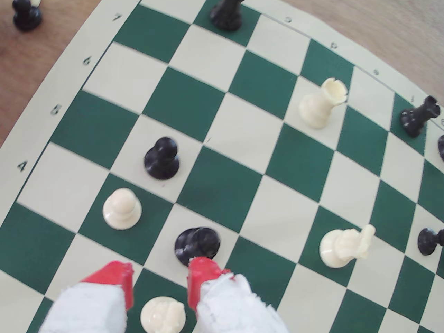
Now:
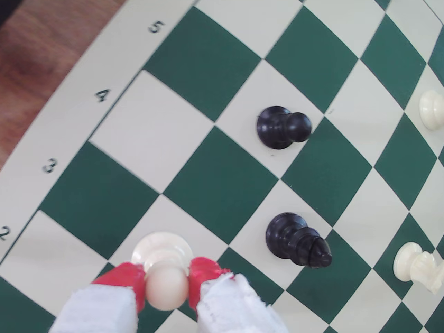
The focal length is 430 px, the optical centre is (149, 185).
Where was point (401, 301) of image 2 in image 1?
[346, 288]
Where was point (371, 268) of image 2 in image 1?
[297, 263]
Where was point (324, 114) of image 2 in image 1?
[202, 143]
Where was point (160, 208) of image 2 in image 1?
[78, 245]
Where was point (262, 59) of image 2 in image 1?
[140, 114]
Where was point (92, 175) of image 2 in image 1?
[22, 227]
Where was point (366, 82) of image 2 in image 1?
[238, 108]
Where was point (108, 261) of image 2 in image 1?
[44, 296]
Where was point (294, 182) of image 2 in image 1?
[189, 203]
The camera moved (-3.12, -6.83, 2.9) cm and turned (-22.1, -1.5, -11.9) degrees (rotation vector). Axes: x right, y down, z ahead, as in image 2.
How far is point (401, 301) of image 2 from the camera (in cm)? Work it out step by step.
Same point in image 1: (346, 288)
Lens distortion: too large to triangulate
Depth ≈ 19.6 cm
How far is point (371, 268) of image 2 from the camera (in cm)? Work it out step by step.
Same point in image 1: (297, 263)
Lens distortion: too large to triangulate
Depth ≈ 19.1 cm
